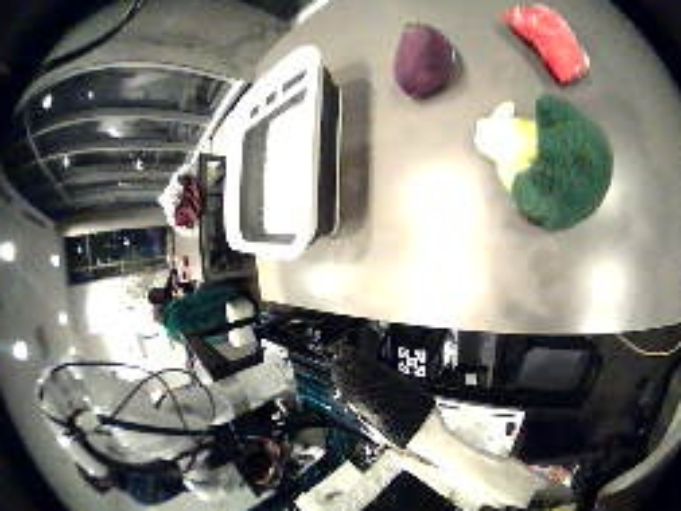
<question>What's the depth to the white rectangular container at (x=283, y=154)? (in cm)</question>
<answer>45.4 cm</answer>
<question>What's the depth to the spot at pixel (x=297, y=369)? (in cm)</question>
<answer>44.7 cm</answer>
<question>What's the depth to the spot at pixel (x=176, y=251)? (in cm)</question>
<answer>231.8 cm</answer>
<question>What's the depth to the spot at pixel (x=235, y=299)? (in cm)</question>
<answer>200.9 cm</answer>
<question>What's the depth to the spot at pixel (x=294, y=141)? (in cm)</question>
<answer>42.7 cm</answer>
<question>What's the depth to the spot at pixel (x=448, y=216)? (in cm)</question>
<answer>26.5 cm</answer>
